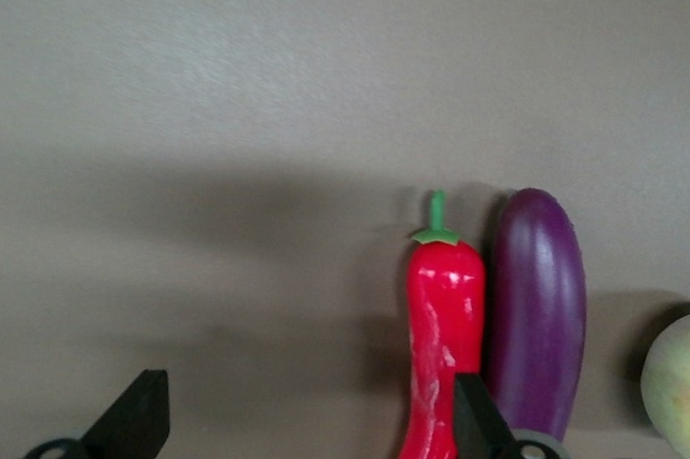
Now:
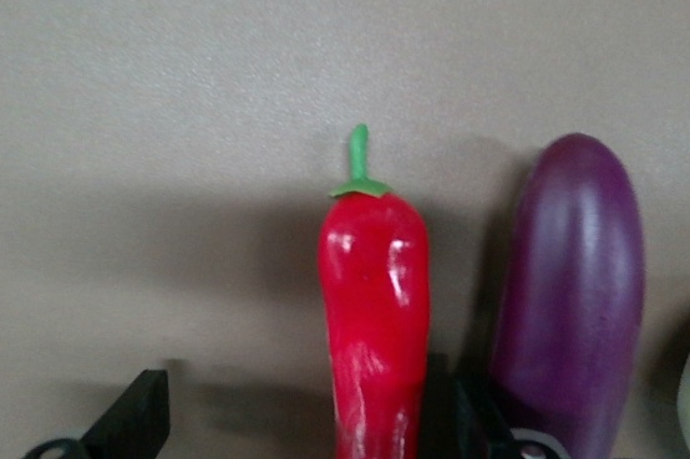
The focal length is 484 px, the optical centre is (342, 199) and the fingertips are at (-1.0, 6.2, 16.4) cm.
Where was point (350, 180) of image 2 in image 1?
[429, 229]
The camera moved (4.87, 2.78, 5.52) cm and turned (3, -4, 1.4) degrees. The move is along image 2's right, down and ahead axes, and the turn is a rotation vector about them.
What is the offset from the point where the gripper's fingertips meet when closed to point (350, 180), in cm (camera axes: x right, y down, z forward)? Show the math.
Match in image 1: (429, 229)
Lens distortion: small
Without the rotation = (429, 229) rotated by (-3, 4, -1.4) degrees = (466, 253)
Shift in x = 466 - 350 = 116 px
Pixels from centre = 466 - 342 = 124 px
Depth = (focal length * move right - pixels from centre * move ahead) / shift = (484 * 4.87 - 124 * 5.52) / 116 = (2357.08 - 684.48) / 116 = 1672.6 / 116 = 14.4 cm
Right of the camera = (x - centre x) * depth / focal length = (350 - 342) * 14.4 / 484 = 0.2 cm
Down from the camera = (y - centre y) * depth / focal length = (180 - 199) * 14.4 / 484 = -0.6 cm
From the fingertips = (right, down, depth) - fingertips = (0.2, -0.6, 14.4) - (-1.0, 6.2, 16.4) = (1.2, -6.8, -2.0) cm
Is that point where the fingertips would close? no
